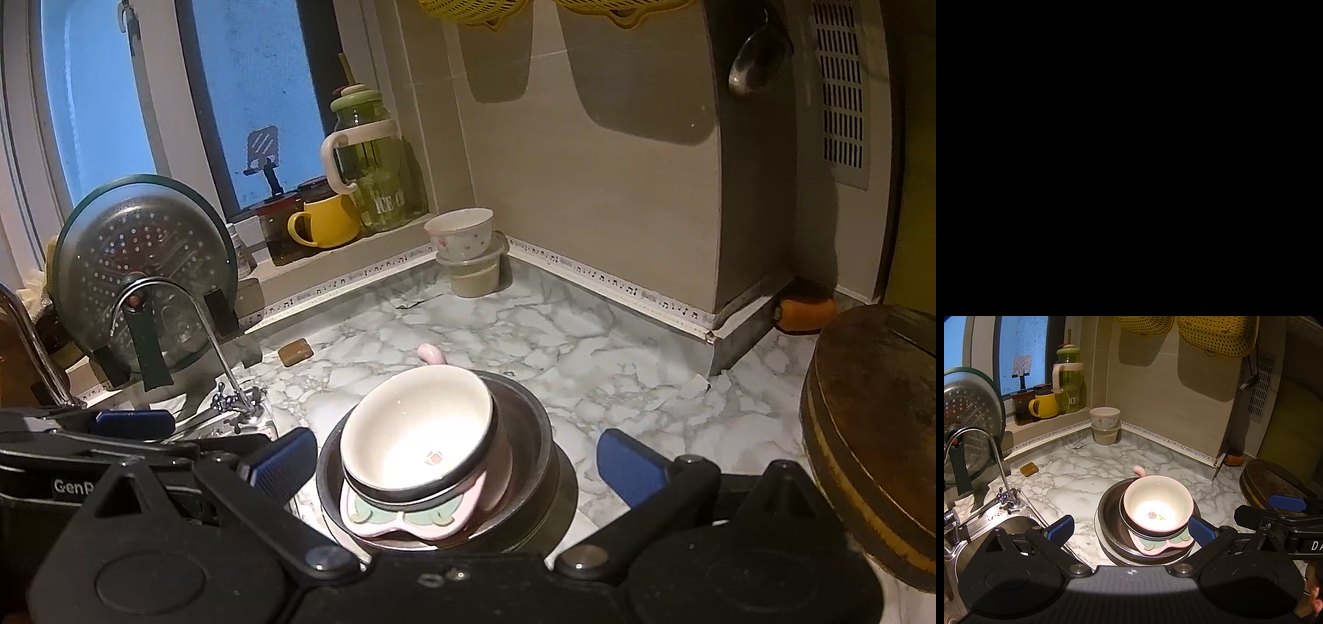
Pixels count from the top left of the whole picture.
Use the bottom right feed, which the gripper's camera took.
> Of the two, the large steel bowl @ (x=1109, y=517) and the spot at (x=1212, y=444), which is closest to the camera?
The large steel bowl @ (x=1109, y=517)
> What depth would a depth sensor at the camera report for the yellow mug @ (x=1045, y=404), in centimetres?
50.3 centimetres
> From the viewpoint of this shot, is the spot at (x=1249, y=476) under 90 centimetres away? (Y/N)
Y
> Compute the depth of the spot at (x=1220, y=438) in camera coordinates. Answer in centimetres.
48.0 centimetres
